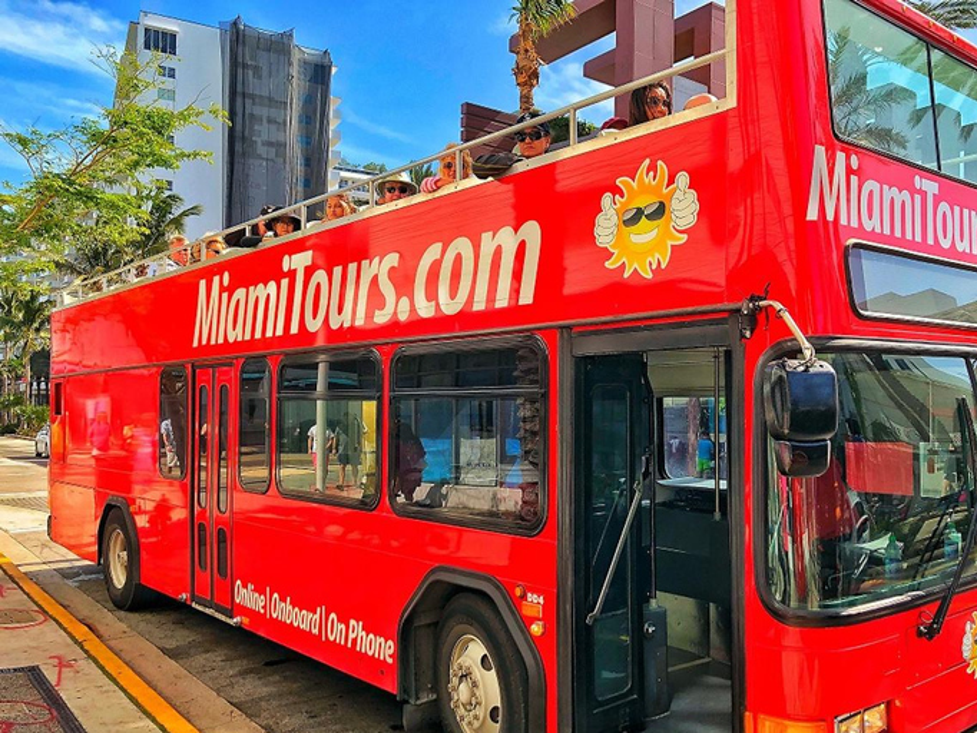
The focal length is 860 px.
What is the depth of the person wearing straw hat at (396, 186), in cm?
585.9
